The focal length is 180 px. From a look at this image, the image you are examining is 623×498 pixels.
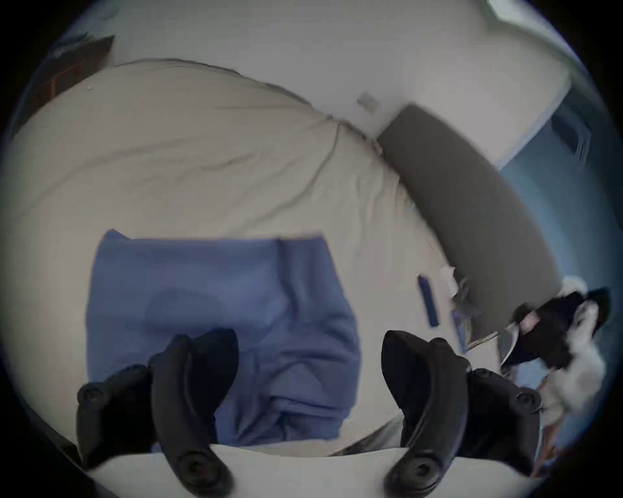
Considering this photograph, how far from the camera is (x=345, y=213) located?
0.383 m

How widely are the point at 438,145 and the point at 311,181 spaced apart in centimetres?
98.2

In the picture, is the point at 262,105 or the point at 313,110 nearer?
the point at 262,105

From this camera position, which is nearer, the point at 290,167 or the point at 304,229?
the point at 304,229

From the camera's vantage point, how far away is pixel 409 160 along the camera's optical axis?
98.4 cm

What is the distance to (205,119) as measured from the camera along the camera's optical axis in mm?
285

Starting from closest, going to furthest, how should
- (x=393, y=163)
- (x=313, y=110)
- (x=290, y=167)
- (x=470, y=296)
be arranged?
(x=290, y=167) → (x=470, y=296) → (x=313, y=110) → (x=393, y=163)

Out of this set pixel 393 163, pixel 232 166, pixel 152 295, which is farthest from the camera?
pixel 393 163

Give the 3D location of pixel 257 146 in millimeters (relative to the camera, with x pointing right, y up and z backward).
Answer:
(-112, 213, -330)

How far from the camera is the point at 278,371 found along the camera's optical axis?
0.502 ft

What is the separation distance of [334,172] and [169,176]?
389mm

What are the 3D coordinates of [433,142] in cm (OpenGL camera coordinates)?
(73.0, 65.0, -83.3)

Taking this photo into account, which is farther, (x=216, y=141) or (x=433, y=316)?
(x=433, y=316)

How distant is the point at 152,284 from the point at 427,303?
544 mm

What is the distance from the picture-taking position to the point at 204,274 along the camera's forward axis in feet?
0.535

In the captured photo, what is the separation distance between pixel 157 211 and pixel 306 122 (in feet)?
2.141

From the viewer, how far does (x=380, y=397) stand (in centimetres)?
20.5

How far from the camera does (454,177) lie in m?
0.720

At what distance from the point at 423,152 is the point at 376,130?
1.712ft

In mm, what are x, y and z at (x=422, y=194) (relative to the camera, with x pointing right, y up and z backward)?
(623, 311, -887)

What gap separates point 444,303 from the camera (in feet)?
1.633

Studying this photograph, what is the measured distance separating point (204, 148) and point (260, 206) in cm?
15.1

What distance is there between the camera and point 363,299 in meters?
0.285
